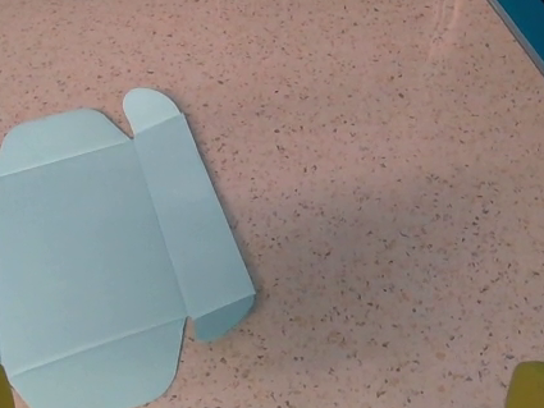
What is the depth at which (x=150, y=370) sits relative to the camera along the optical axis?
0.861ft

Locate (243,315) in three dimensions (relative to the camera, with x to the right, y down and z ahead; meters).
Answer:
(-0.016, 0.062, 0.279)

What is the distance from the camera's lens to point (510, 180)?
332mm

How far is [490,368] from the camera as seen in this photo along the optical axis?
0.866 ft

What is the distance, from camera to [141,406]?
0.828ft

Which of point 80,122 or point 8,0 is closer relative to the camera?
point 80,122

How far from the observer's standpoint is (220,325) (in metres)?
0.276

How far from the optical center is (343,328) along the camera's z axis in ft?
0.907

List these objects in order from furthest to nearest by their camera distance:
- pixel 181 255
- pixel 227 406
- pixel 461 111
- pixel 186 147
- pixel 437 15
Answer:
pixel 437 15, pixel 461 111, pixel 186 147, pixel 181 255, pixel 227 406

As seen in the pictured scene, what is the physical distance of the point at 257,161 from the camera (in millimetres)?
342

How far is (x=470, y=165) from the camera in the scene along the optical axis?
0.339m

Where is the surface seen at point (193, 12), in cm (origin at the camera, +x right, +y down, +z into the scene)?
(-6.9, -16.8, 43.5)

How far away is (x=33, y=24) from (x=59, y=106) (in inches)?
4.37

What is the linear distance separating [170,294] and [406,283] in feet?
0.445

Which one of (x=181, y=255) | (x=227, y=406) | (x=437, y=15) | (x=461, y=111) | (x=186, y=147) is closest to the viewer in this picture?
(x=227, y=406)

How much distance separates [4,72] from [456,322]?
37.9 cm

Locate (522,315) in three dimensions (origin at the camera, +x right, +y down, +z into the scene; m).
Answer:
(0.138, 0.061, 0.281)

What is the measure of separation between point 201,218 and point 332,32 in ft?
0.674

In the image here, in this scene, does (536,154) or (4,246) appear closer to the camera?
(4,246)

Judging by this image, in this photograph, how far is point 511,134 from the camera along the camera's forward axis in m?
0.354

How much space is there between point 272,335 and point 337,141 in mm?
146

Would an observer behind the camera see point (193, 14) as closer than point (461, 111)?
No

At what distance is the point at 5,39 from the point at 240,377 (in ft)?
1.151
